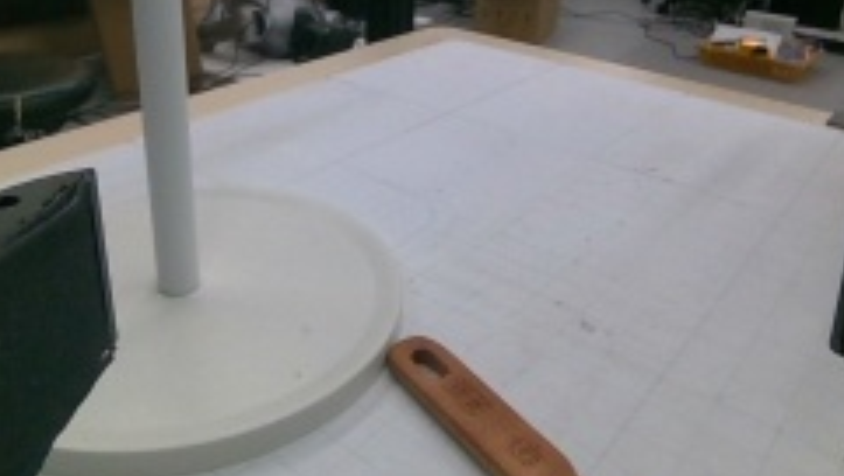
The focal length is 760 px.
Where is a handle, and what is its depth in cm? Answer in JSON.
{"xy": [527, 467], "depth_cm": 26.4}
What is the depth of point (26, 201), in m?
0.08
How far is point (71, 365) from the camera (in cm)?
8.4
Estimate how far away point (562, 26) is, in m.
3.64
